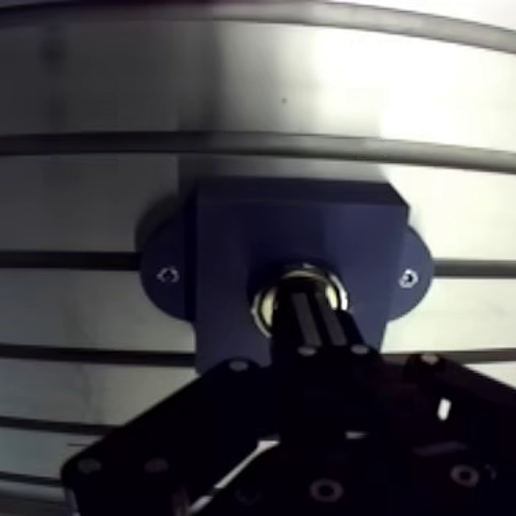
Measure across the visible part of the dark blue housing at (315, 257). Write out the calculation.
Real size ≈ 11.3 cm
Endpoints: (142, 282), (423, 242)
Apparent size = √((423 - 142)² + (282 - 242)²) = 284 px
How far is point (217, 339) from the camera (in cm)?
19.9
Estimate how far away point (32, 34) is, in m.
0.169
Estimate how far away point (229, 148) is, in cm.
19.4
